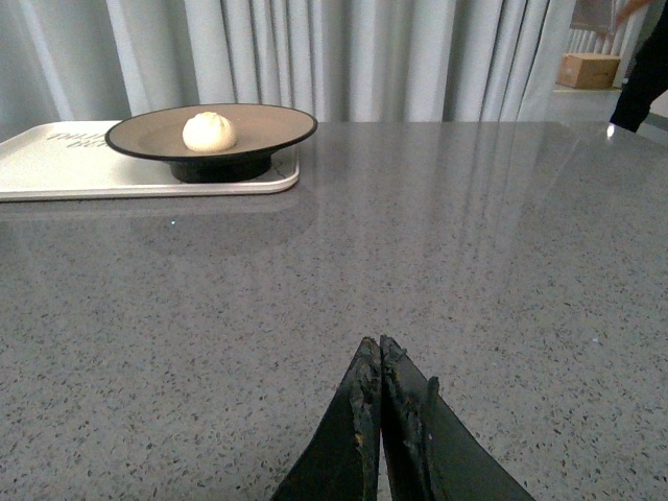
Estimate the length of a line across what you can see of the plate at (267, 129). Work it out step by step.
Real size ≈ 18.5 cm
Edges: (108, 143), (294, 143)
Size in pixels = 294 - 108 = 186 px
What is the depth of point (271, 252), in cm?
32.8
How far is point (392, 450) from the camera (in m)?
0.082
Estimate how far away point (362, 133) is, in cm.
61.7
